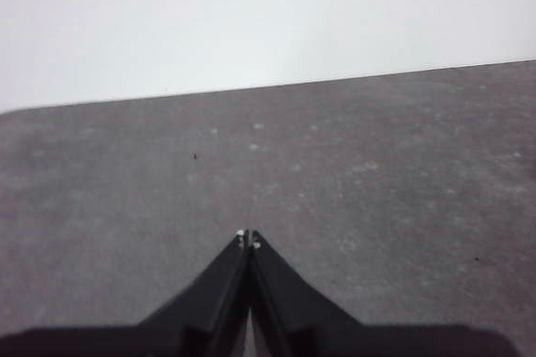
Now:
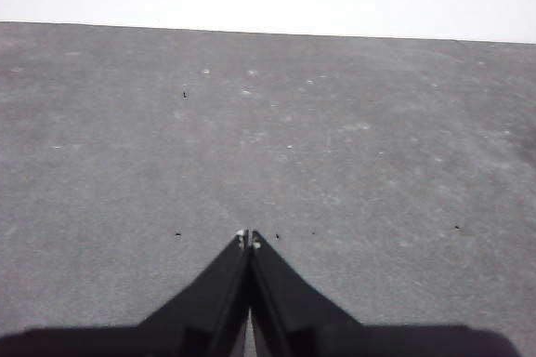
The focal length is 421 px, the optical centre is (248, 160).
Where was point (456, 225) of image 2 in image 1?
[476, 257]
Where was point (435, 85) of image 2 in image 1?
[438, 116]
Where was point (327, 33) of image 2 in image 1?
[326, 78]
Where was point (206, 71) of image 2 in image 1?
[214, 130]
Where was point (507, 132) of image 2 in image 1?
[517, 154]
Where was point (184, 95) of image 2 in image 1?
[195, 157]
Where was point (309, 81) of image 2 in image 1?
[314, 127]
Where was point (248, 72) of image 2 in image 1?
[254, 126]
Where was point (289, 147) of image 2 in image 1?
[301, 196]
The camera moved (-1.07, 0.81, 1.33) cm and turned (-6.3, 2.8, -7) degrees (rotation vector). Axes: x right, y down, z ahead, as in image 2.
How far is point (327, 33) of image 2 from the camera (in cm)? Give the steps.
In image 1: (326, 78)
Lens distortion: small
With the camera's turn undone = (326, 78) rotated by (6.3, -2.8, 7) degrees = (319, 39)
Shift in x = 319 - 327 = -8 px, too small to triangulate
Estimated depth ≈ 78.7 cm
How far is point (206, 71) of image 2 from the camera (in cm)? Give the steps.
In image 1: (214, 130)
Lens distortion: small
With the camera's turn undone = (214, 130) rotated by (6.3, -2.8, 7) degrees = (199, 77)
Shift in x = 199 - 206 = -7 px, too small to triangulate
Estimated depth ≈ 59.8 cm
